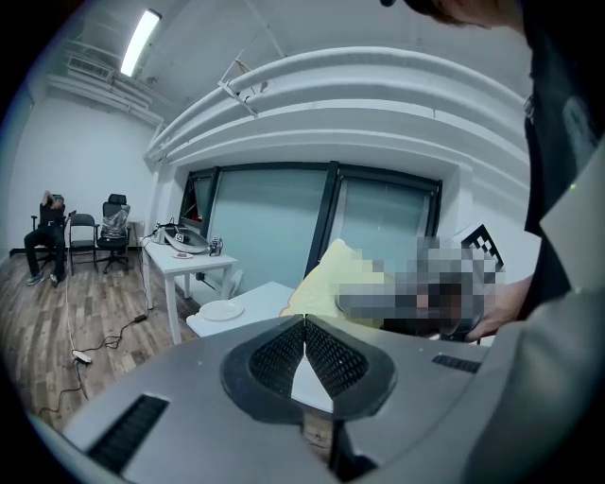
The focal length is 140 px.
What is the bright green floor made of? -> The floor isn't green; it's brown and wood-look
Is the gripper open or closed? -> Closed, with its tips together
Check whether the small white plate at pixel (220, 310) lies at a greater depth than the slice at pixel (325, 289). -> Yes
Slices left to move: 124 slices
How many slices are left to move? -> 124 slices
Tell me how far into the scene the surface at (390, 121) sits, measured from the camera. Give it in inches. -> Maybe 27.5 inches.
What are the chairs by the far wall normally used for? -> Sitting on
